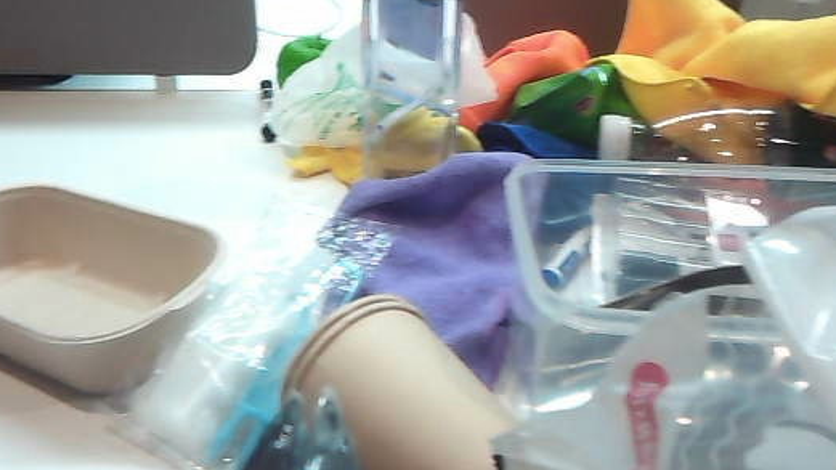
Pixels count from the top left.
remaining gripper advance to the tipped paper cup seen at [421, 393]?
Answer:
13.3 cm
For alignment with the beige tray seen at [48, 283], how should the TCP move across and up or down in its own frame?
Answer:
Left 19.8 cm, down 21.3 cm
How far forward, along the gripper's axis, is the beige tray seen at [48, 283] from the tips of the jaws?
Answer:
28.1 cm
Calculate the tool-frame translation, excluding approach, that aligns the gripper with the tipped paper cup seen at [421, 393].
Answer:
Right 2.2 cm, down 14.1 cm
